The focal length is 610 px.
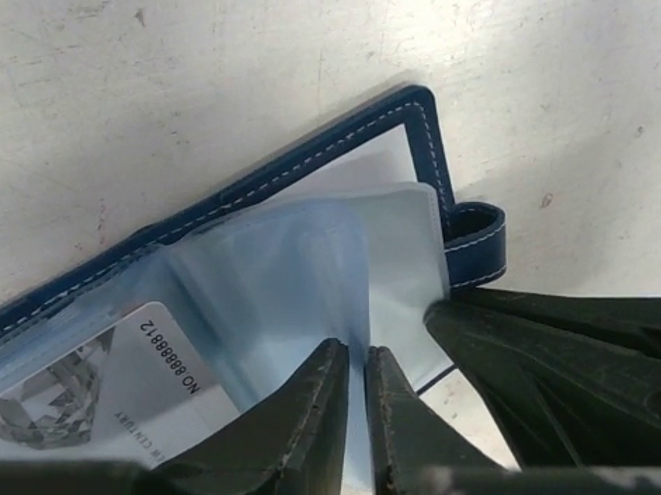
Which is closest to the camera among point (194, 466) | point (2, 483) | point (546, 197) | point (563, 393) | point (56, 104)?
point (2, 483)

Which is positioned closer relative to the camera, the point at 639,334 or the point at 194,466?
the point at 194,466

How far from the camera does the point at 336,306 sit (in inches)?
6.10

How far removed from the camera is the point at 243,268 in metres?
0.145

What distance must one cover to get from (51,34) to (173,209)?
0.136ft

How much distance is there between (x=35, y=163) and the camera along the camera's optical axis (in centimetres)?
12.2

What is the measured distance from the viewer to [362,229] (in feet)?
0.507

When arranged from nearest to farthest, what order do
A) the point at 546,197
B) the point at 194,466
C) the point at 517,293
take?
the point at 194,466, the point at 517,293, the point at 546,197

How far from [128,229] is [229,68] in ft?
0.134

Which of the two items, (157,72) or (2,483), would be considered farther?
(157,72)

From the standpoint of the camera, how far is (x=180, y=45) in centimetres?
12.5

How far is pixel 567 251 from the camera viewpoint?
21.6 centimetres

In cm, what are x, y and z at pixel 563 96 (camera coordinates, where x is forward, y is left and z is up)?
(18.0, -7.0, 4.5)

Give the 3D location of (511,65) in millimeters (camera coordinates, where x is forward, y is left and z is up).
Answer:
(166, -50, 50)

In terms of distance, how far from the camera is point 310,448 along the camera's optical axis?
94mm

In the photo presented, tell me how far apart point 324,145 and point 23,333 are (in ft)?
0.258

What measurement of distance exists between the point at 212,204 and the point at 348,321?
4.5cm

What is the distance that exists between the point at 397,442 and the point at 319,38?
92 millimetres

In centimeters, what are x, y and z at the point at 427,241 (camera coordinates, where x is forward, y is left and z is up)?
(16.6, -2.7, 0.1)

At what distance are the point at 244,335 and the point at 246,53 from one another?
6.5cm

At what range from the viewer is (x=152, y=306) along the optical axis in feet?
0.445

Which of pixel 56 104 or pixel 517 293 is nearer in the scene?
pixel 56 104

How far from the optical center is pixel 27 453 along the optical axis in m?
0.141
